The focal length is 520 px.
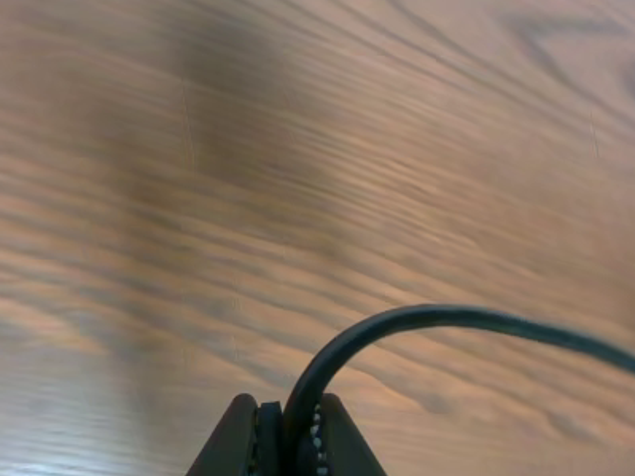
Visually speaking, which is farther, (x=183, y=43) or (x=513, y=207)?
(x=513, y=207)

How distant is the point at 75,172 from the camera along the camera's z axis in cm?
23.2

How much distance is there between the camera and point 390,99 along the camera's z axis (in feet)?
0.98

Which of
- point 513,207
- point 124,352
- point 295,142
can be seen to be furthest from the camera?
point 513,207

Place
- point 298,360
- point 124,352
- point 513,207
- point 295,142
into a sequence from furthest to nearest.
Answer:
point 513,207 → point 295,142 → point 298,360 → point 124,352

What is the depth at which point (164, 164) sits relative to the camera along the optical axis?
24.7 centimetres

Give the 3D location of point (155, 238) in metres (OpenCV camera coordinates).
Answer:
(-0.076, 0.000, 0.239)

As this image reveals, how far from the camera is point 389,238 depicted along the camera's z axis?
0.926 feet

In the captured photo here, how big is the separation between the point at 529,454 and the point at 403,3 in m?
0.27

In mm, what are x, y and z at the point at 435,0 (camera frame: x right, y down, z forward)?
(72, -146, 323)

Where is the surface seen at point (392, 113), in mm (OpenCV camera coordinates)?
(42, -70, 297)

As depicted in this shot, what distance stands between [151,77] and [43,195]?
0.08 m

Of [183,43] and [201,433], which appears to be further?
[183,43]

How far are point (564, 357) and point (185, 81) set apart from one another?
0.26m

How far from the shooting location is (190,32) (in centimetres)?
26.4

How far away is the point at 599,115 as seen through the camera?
353mm

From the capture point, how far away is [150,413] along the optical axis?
0.23 m

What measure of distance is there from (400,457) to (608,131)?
0.25m

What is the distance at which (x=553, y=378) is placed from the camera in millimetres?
302

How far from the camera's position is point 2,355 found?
208 millimetres

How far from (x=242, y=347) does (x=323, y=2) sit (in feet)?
0.65

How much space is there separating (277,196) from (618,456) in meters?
0.25

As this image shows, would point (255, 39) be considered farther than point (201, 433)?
Yes
